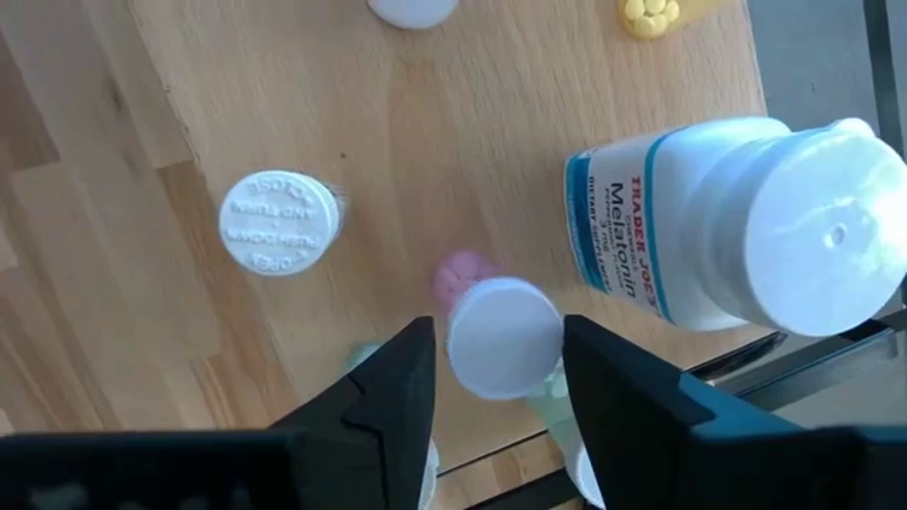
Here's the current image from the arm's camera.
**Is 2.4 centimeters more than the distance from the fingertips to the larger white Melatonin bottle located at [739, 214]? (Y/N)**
N

